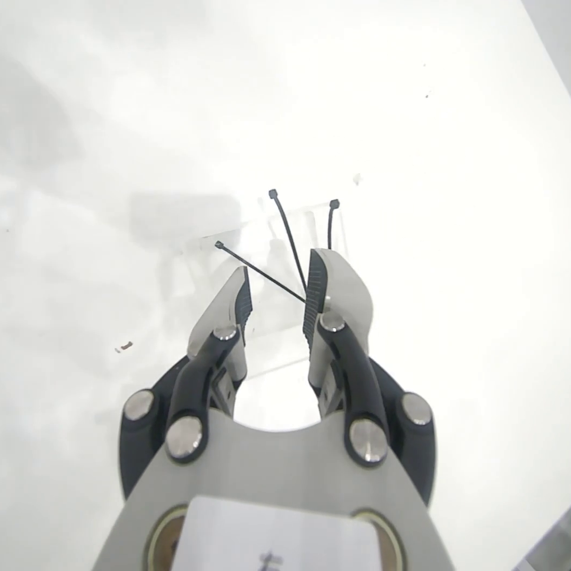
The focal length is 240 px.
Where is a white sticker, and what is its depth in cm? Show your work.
Pixel: (225, 534)
Edge pixels: (181, 533), (376, 533)
Size in the image = 376 - 181 = 195 px
True size ~ 3.6 cm
Distance = focal length * true size / size in the image = 240 * 3.6 / 195 = 4.4 cm
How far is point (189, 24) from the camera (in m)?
0.146
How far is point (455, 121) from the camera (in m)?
0.188
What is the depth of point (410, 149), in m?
0.185
